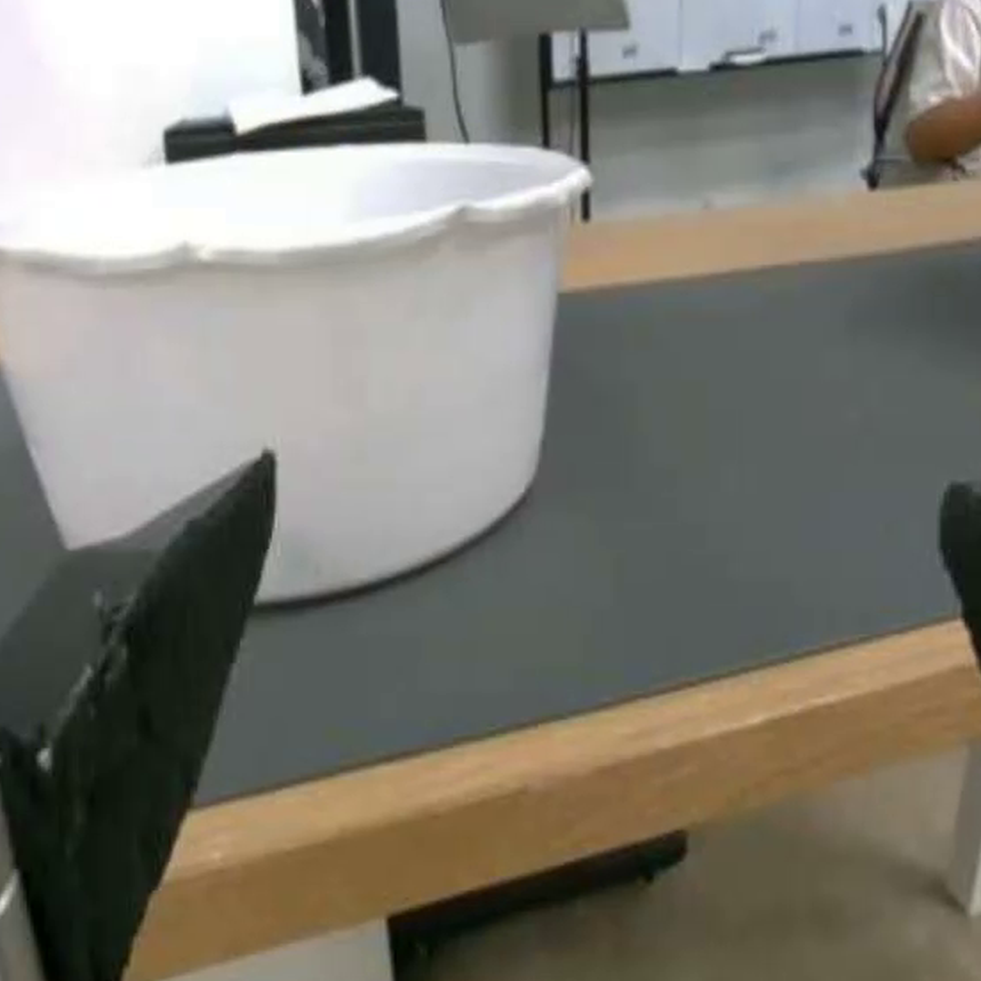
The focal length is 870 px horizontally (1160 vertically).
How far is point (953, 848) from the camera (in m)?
1.254
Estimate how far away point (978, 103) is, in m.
1.905
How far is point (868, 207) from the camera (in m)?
0.880
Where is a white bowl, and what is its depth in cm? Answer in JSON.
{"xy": [340, 308], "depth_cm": 26.2}
